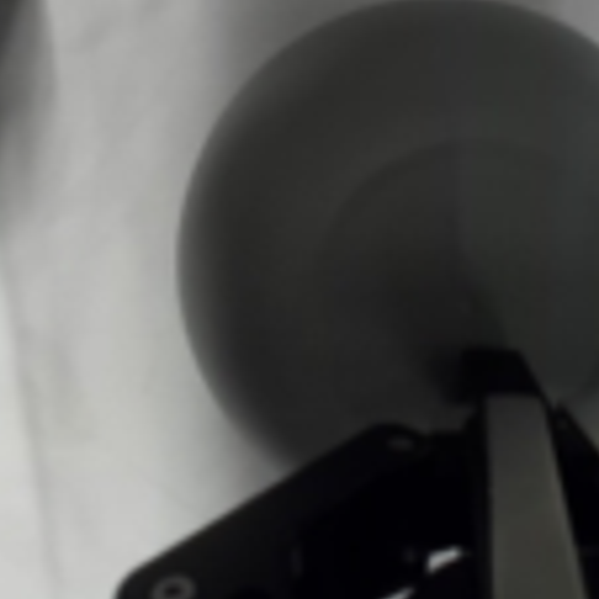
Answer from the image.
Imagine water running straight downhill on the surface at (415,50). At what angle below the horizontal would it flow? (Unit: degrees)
Roughly 44 degrees

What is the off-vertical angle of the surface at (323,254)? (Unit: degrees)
Roughly 73 degrees

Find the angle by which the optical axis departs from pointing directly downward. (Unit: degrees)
Roughly 11 degrees

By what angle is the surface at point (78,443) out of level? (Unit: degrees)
Roughly 0 degrees

